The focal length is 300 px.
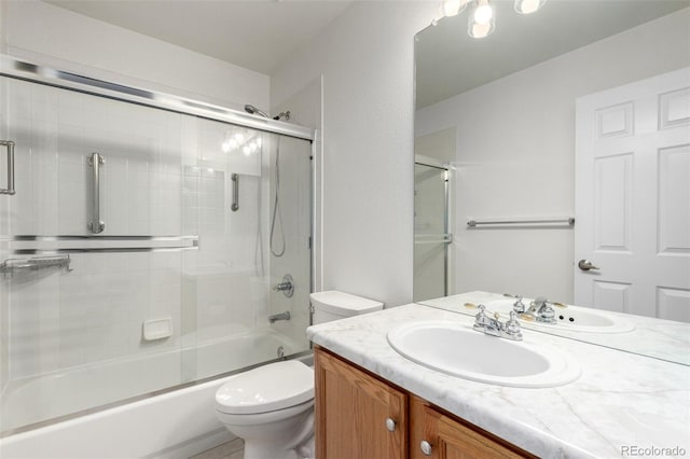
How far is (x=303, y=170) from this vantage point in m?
2.13

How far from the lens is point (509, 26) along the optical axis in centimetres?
109

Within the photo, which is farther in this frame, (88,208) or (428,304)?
(88,208)

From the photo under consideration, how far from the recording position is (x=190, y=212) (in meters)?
2.01

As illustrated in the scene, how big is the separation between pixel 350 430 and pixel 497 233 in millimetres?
811

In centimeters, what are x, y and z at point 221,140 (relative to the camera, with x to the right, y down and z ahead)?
(-80, -58, 195)

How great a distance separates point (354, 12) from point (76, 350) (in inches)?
101

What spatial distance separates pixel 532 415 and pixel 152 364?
2.05 metres

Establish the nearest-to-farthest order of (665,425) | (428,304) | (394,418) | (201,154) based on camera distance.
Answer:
(665,425) → (394,418) → (428,304) → (201,154)

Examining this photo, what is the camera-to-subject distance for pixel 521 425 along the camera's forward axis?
50 cm

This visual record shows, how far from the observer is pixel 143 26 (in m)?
1.97

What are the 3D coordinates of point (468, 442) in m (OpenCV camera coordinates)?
(0.24, 0.41, 0.58)

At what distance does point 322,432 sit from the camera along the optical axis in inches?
37.8

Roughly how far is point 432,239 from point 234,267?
1.51 meters

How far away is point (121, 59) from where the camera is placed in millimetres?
2002

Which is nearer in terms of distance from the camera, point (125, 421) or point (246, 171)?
point (125, 421)

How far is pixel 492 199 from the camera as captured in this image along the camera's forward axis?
3.65ft

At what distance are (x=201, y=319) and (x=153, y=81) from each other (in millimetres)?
1703

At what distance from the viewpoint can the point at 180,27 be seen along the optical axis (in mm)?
1978

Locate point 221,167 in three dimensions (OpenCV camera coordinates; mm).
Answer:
(-857, -431, 2090)

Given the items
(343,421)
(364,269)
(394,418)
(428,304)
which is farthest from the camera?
(364,269)

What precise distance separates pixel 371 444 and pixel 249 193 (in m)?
1.90

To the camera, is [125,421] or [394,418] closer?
[394,418]
